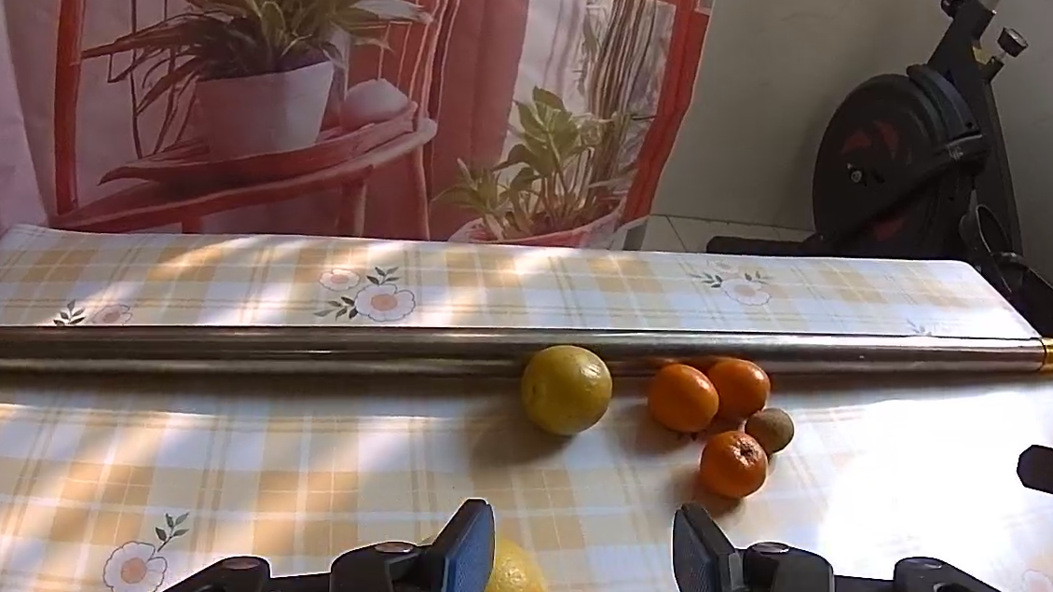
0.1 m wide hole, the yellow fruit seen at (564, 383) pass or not Yep
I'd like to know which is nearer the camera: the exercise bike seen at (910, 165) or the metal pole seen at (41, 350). The metal pole
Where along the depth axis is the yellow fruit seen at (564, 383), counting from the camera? 35.3 cm
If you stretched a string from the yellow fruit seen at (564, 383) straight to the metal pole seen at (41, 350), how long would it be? 30.1 cm
